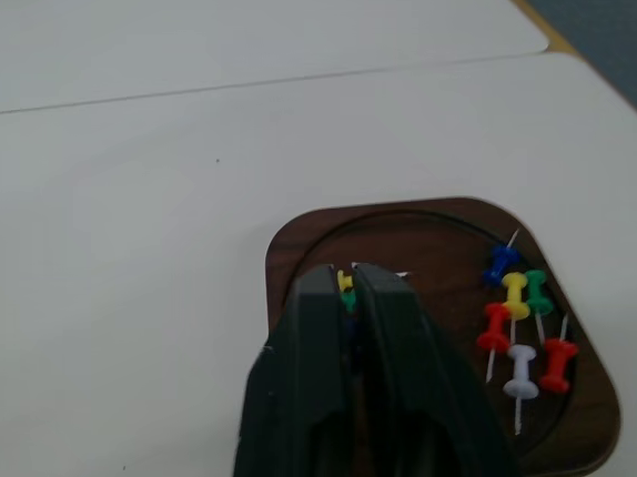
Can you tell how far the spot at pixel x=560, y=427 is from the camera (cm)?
13.9
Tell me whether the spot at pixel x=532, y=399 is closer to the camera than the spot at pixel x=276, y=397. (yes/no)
No.
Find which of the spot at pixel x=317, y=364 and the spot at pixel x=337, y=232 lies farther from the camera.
spot at pixel x=337, y=232
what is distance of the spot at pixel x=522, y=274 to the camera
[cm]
17.8
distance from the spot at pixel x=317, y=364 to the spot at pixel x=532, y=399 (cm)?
11.4
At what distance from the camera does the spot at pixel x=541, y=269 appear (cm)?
17.9
